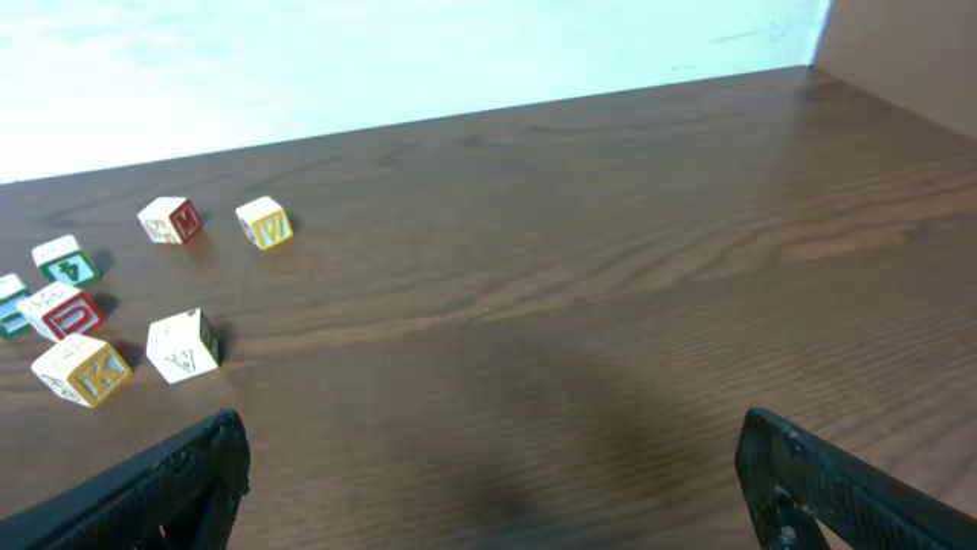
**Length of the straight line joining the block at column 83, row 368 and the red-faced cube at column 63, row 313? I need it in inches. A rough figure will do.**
about 3 inches

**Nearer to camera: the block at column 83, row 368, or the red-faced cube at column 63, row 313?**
the block

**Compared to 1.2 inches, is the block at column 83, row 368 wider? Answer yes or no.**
yes

